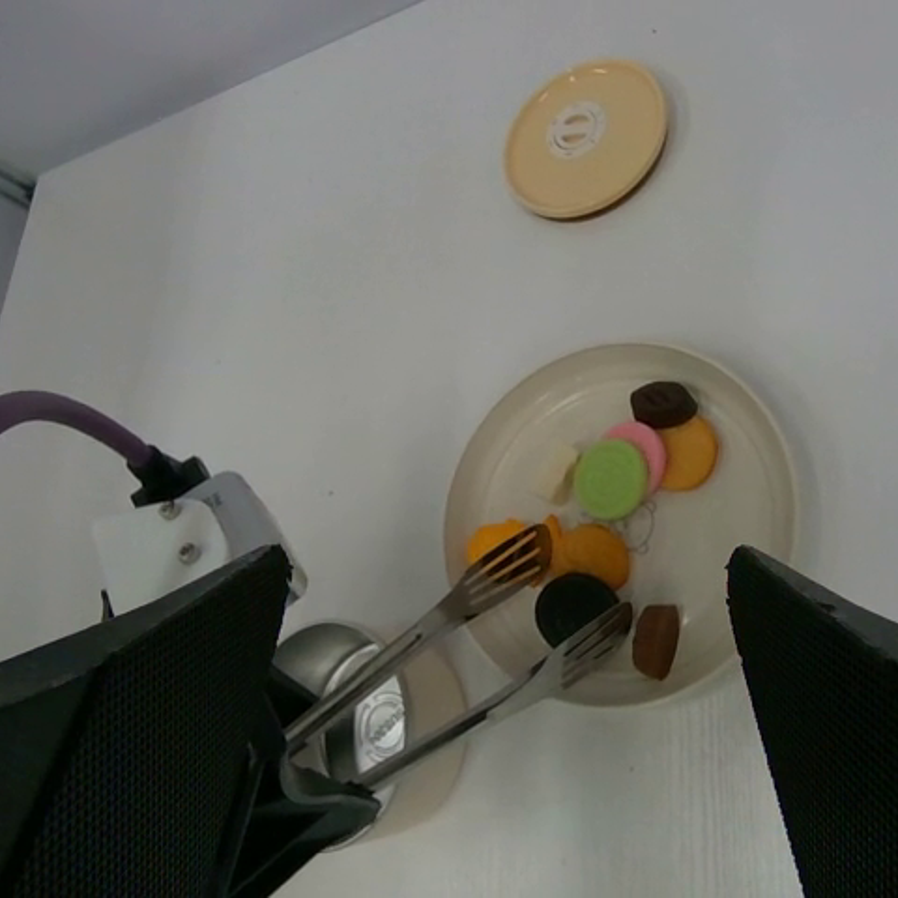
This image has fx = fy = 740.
Sideways distance, fingertips to the plate at pixel x=588, y=135? Report lengths in cm.
=> 5.1 centimeters to the right
How far is the plate at pixel x=588, y=135 beyond where the jaws currently end, along the gripper axis? Report lengths in cm.
=> 39.8 centimeters
